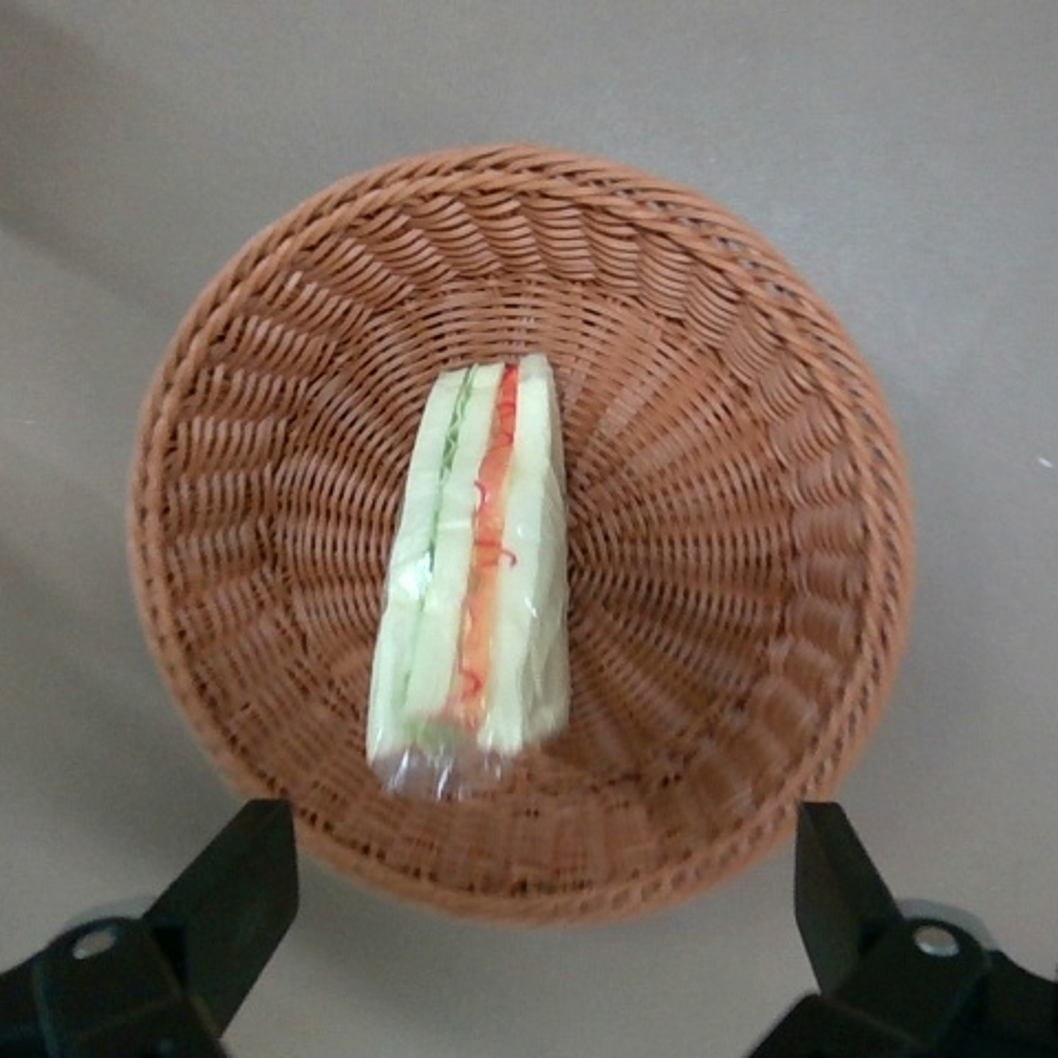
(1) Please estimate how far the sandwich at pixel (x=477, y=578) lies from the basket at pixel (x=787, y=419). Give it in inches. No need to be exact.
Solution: 5 inches
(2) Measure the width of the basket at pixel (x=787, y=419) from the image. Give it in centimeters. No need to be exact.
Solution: 29 centimeters
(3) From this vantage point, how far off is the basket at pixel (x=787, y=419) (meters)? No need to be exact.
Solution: 0.32 meters
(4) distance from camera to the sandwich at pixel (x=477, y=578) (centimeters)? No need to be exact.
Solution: 27 centimeters
